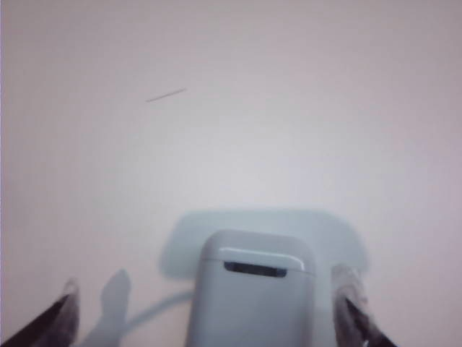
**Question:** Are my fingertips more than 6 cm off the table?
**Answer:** nope

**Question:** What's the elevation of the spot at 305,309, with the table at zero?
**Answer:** approximately 1.8 cm

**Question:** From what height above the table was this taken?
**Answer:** approximately 14.2 cm

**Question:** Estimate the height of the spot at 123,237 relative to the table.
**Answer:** approximately 0.0 cm

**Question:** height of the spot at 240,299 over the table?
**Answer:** approximately 1.9 cm

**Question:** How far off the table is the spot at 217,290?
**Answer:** approximately 1.8 cm

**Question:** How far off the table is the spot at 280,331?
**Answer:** approximately 1.9 cm

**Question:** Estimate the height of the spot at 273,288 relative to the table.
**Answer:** approximately 1.9 cm

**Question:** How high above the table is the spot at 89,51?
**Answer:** approximately 0.0 cm

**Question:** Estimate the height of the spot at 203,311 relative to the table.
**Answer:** approximately 1.7 cm

